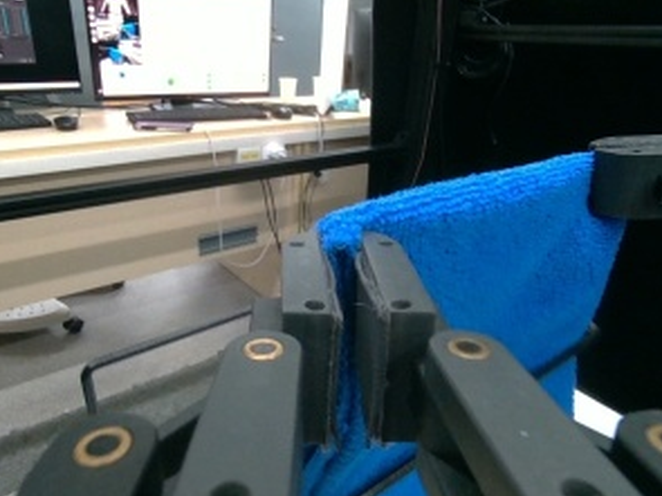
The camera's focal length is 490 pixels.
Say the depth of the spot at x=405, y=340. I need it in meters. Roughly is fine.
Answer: The camera is 0.08 m from the spot at x=405, y=340.
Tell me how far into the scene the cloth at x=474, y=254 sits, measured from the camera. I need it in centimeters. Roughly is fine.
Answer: Somewhere near 16 cm.
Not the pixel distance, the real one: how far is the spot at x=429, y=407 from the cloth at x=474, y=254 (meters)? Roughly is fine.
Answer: I get 0.09 m.
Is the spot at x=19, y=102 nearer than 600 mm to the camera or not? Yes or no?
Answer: No.
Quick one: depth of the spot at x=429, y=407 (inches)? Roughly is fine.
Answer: 3 in.
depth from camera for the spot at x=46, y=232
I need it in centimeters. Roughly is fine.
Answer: About 120 cm from the camera.
